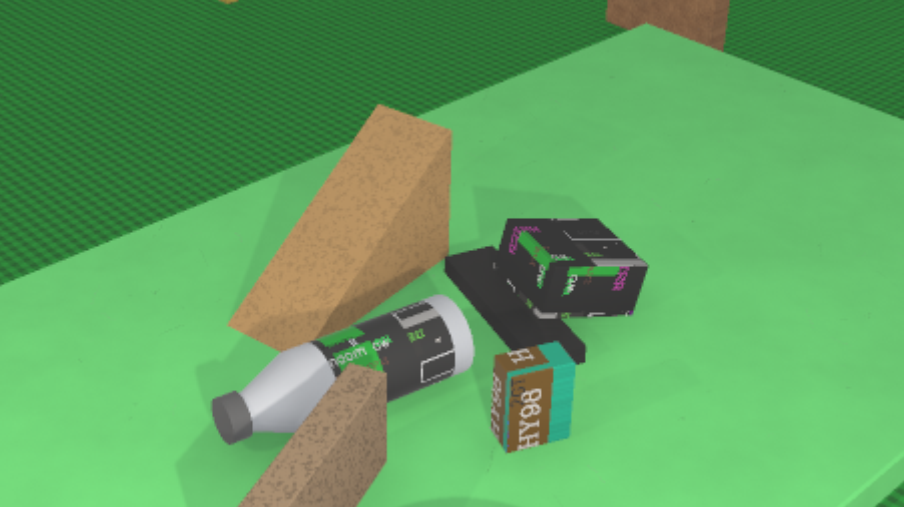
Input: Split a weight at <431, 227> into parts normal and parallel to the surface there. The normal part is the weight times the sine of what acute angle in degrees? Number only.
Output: 0
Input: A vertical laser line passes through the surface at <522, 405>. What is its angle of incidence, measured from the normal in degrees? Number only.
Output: 90
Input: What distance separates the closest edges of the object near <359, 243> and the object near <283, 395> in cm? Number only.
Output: 4
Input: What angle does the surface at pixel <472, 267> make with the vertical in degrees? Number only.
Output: 89
